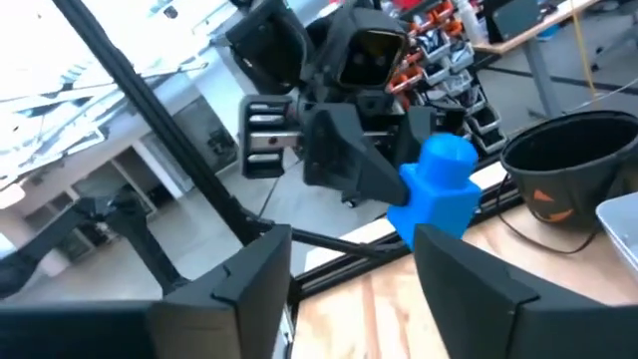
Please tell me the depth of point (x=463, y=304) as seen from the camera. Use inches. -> about 3.0 inches
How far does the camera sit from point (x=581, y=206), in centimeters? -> about 44.8 centimeters
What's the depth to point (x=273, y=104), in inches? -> about 8.5 inches
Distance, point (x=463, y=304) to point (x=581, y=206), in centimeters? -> about 50.0 centimeters
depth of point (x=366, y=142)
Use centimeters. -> about 19.8 centimeters
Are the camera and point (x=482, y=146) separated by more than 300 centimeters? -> no
